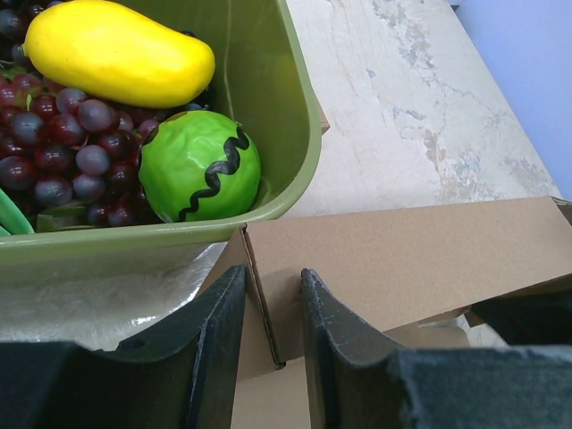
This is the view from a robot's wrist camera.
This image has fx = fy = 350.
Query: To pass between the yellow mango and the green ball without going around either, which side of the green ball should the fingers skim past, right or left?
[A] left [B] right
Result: [A] left
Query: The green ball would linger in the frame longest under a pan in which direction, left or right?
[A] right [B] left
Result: [B] left
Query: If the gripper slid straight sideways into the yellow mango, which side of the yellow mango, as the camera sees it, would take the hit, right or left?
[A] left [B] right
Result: [B] right
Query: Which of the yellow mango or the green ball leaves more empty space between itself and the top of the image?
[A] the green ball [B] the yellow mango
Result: [A] the green ball
